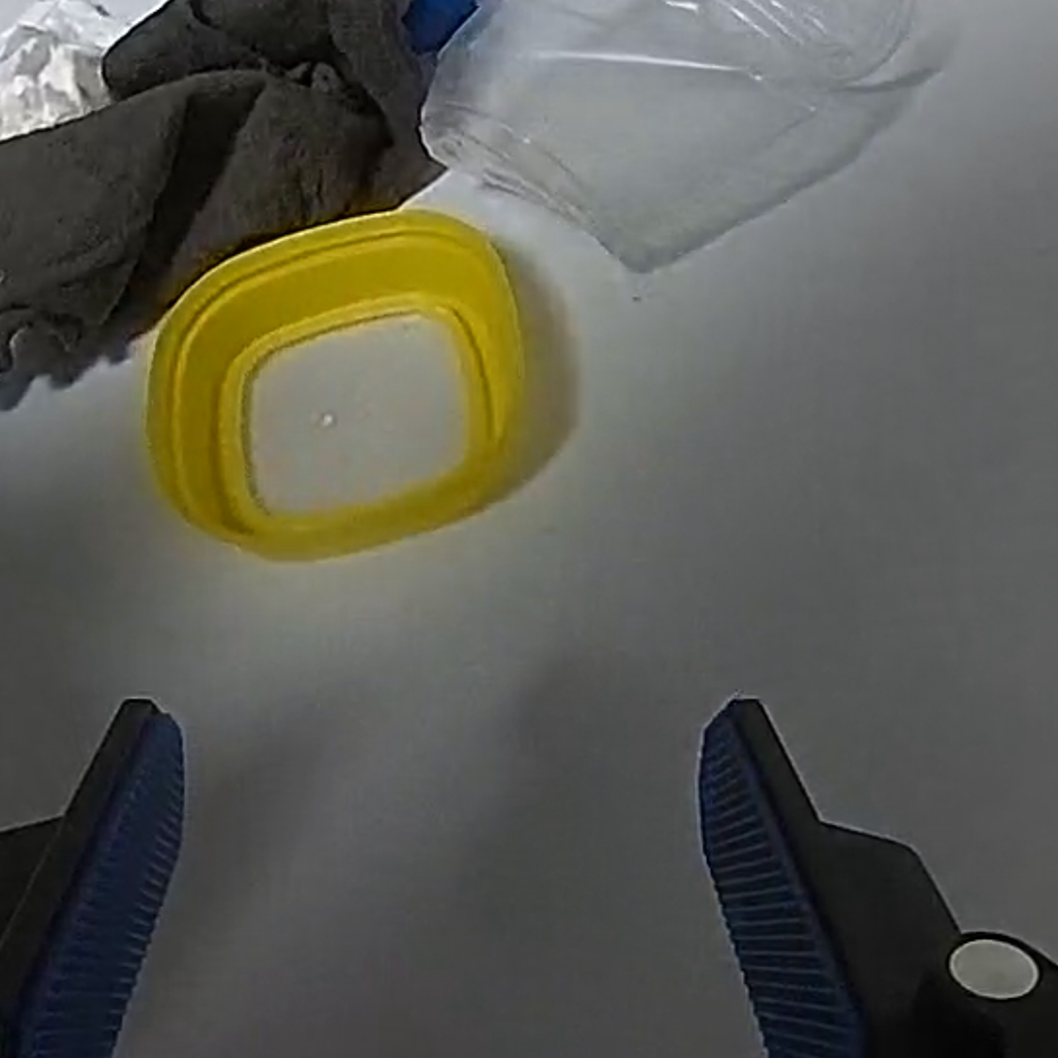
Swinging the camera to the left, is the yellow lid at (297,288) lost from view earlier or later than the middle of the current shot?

Later

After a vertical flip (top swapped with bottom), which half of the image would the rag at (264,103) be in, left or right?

Left

